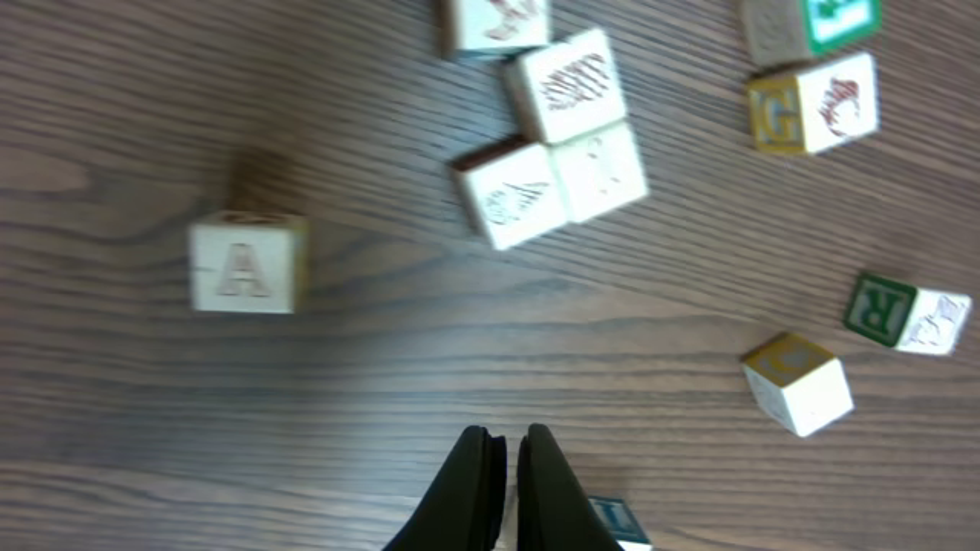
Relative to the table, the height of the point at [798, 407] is 3.0cm.
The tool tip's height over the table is 11.9cm.
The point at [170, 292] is 0.0cm above the table.
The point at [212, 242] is 3.1cm above the table.
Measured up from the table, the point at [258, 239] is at 3.1cm.
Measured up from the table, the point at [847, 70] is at 3.1cm.
